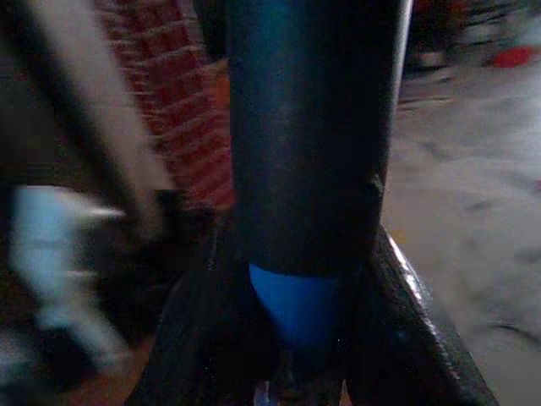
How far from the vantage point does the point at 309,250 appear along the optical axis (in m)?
0.057

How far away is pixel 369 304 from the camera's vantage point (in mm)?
60

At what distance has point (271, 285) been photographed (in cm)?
6.0

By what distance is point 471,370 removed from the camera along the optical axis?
5.6 centimetres

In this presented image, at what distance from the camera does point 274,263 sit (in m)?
0.058

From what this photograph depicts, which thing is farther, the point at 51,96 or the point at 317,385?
the point at 51,96

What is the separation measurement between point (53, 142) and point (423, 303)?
1.080 m

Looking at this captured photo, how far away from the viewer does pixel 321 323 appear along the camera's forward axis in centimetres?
6.1

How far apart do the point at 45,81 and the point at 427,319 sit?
1087mm

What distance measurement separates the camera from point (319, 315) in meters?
0.061

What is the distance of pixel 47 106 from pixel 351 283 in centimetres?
107.6

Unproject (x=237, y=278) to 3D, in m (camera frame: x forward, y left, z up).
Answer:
(0.061, 0.006, -0.014)

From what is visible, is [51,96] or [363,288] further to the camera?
[51,96]

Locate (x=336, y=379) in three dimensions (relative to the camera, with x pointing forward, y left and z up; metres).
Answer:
(0.068, -0.013, -0.035)

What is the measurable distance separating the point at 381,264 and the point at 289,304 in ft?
0.060

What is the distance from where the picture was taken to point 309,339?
62mm

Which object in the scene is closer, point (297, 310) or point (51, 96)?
point (297, 310)

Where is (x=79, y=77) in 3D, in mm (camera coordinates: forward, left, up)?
(916, 514, 331)

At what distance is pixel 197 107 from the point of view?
0.815 metres
